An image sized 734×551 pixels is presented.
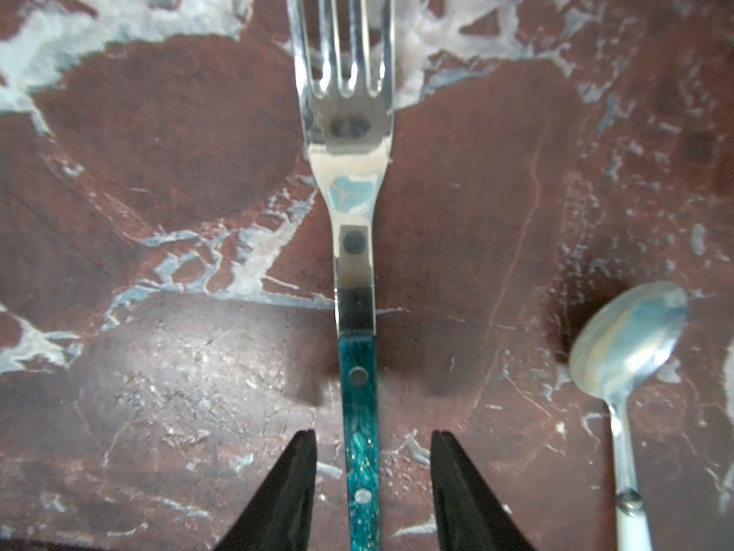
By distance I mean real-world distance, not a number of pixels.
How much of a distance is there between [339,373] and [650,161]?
11.6 cm

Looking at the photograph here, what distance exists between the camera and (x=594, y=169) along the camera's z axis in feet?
0.301

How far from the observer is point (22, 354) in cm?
9.9

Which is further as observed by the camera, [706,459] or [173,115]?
[706,459]

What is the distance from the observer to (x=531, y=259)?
99mm

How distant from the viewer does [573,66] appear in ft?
0.275

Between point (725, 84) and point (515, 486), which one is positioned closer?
point (725, 84)

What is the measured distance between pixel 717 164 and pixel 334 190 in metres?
0.118

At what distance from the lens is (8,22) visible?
2.98 inches

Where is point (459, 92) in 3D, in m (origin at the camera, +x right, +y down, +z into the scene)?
(0.026, -0.047, 0.084)

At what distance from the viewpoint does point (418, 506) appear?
0.125m

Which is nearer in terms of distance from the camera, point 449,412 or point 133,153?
point 133,153

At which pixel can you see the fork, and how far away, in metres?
(358, 405), 0.102 metres

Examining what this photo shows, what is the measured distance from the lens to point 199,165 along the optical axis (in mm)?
86

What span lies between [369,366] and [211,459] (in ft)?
0.224

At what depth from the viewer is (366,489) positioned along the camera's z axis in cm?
11.3

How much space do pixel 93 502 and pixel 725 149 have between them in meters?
0.241

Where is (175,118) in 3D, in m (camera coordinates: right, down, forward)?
(-0.051, -0.039, 0.083)
